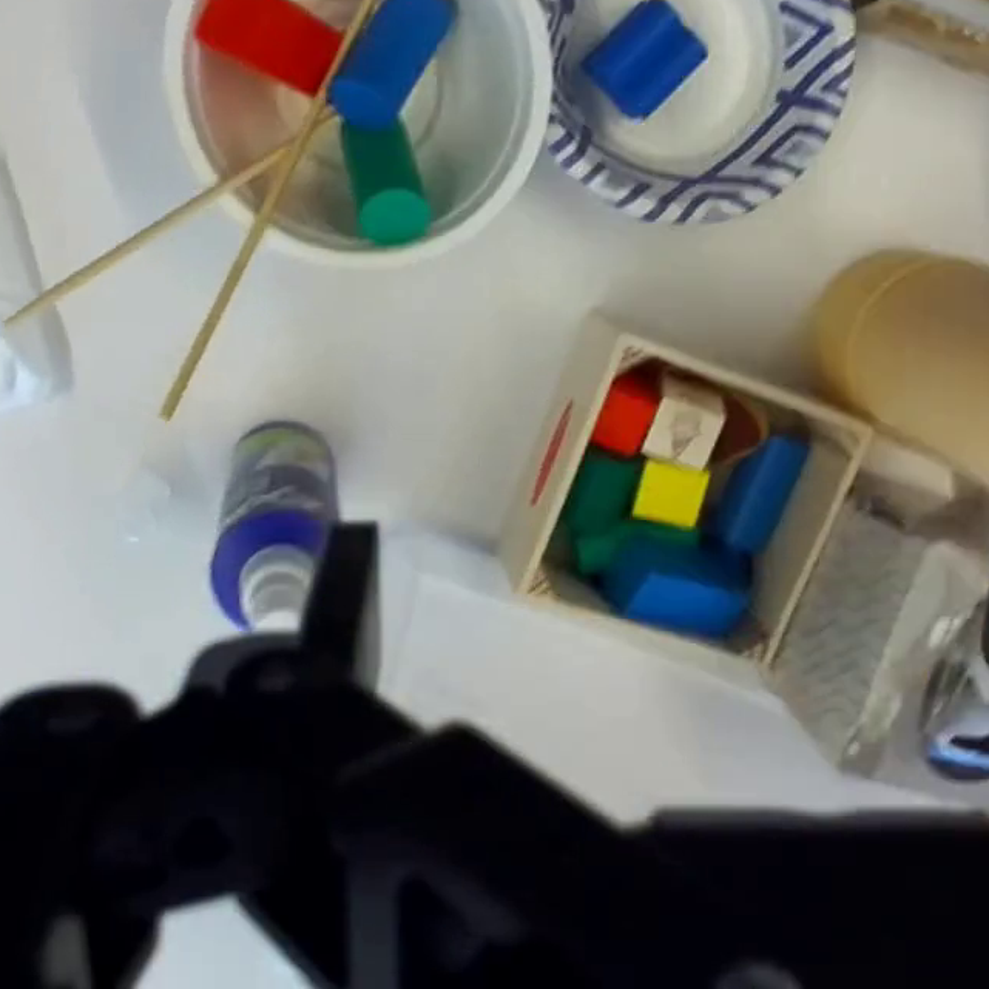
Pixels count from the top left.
[INFO] paper plate visible: 1
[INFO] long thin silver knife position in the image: not visible
[INFO] depth at the round white bowl @ (494, 94) (inches): 19.3
